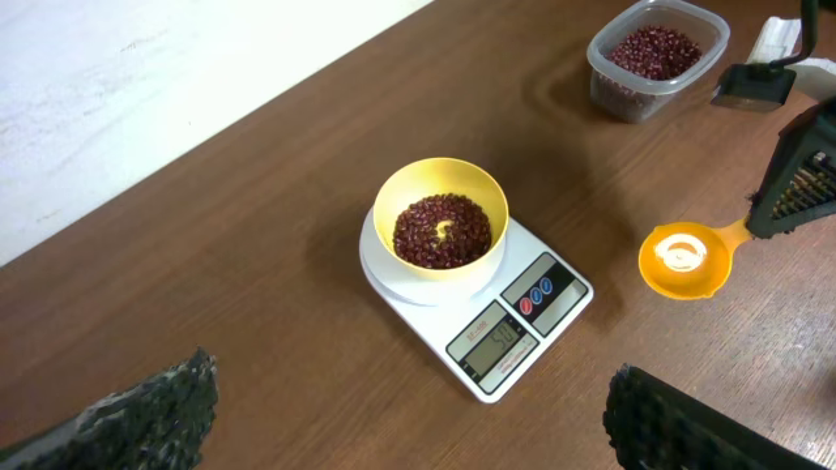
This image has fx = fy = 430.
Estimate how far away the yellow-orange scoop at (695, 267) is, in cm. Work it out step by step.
Real size ≈ 6.0 cm
Endpoints: (693, 224), (698, 298)
Apparent size = sqrt((698 - 693)^2 + (298 - 224)^2) = 74 px
Distance = focal length * real size / apparent size = 430 * 6.0 / 74 = 34.9 cm
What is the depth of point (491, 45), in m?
0.621
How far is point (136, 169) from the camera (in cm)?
52.2
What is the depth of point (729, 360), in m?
0.378
